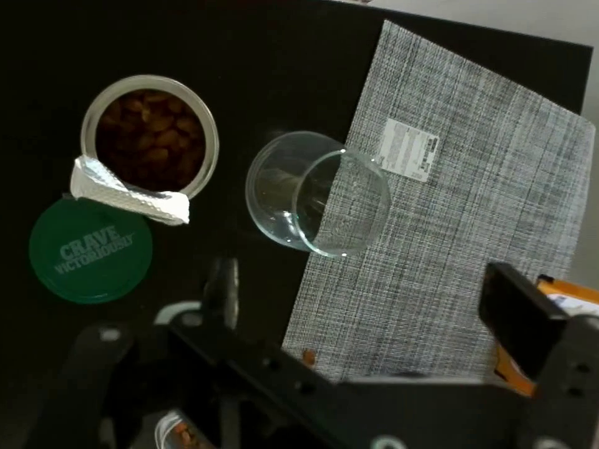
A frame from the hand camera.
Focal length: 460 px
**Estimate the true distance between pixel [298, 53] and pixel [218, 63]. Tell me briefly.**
Pixel [298, 53] and pixel [218, 63] are 0.067m apart.

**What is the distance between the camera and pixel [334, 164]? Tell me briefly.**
The camera sees pixel [334, 164] at a depth of 0.403m.

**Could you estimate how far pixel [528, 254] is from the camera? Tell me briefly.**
From the lens, pixel [528, 254] is about 0.510m away.

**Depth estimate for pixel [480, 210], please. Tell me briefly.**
Looking through the camera, pixel [480, 210] is about 0.474m away.

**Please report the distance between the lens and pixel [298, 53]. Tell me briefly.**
Pixel [298, 53] lies at roughly 0.374m from the camera.

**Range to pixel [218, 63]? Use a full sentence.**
From the look of it, pixel [218, 63] is 0.352m from the camera.

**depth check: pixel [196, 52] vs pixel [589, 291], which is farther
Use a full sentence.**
Of pixel [196, 52] and pixel [589, 291], the more remote from the camera is pixel [589, 291].

